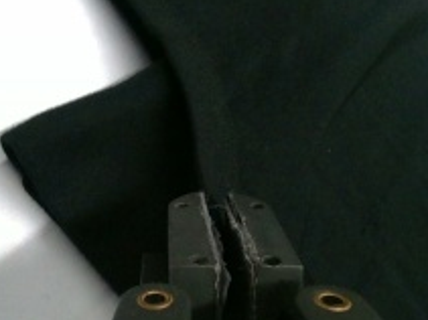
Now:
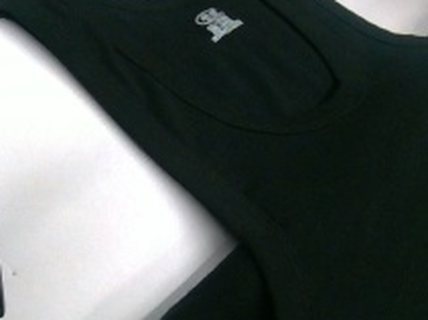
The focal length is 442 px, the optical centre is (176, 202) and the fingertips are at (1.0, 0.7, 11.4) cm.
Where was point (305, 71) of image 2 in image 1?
out of view
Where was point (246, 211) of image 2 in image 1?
[162, 7]
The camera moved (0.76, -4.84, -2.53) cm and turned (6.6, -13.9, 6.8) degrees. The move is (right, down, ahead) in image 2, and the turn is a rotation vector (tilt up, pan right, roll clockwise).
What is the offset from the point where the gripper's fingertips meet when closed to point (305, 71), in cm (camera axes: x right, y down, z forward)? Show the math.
Same point in image 1: out of view, so can't triangulate
Estimated depth ≈ 27.1 cm
Right of the camera = (x - centre x) · depth / focal length = (305 - 176) · 27.1 / 442 = 7.9 cm
Down from the camera = (y - centre y) · depth / focal length = (71 - 202) · 27.1 / 442 = -8.0 cm
From the fingertips = (right, down, depth) - fingertips = (7.9, -8.0, 27.1) - (1.0, 0.7, 11.4) = (6.9, -8.7, 15.7) cm
Would closing now pinch that exact spot? no
